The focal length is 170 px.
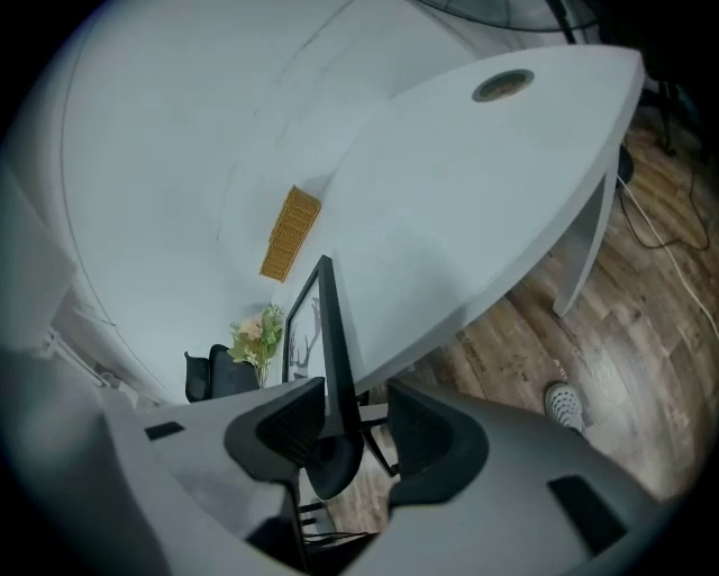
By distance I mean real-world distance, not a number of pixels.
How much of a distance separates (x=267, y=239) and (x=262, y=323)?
0.401 m

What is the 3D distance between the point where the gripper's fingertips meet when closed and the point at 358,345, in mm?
25

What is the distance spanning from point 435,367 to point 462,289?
833 mm

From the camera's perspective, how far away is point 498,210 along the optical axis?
0.219 feet

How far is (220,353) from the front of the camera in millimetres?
658

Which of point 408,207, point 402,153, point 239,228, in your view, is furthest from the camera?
point 239,228

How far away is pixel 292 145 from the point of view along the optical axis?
0.404 meters

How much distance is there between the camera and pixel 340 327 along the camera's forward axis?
0.493ft

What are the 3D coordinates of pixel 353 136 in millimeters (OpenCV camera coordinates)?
(-17, -478, 418)

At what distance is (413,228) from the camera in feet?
0.379

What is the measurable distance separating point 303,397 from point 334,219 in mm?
284

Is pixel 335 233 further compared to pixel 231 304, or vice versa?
pixel 231 304

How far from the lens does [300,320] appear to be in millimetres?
237

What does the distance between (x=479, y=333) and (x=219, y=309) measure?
1.326m

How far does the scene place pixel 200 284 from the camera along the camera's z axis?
0.664 meters

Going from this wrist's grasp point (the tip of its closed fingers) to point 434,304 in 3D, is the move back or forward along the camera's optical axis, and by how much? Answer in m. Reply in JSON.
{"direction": "back", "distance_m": 0.021}

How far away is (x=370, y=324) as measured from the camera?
124mm

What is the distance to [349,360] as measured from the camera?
130mm

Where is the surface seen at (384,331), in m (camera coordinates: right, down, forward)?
(0.017, 0.026, 0.109)

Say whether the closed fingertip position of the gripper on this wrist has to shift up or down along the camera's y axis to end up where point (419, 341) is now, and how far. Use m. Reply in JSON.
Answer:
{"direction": "up", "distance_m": 0.026}

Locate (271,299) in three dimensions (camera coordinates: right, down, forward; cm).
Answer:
(-45.0, 4.4, 81.6)

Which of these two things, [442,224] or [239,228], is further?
[239,228]

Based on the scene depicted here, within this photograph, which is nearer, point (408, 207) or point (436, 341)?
point (436, 341)

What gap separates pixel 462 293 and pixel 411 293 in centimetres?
3.2

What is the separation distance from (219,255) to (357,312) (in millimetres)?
767

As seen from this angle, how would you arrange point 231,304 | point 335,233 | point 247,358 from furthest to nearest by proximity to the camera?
1. point 231,304
2. point 247,358
3. point 335,233

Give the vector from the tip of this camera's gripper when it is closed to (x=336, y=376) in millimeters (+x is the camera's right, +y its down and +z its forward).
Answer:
(-9, 8, 7)
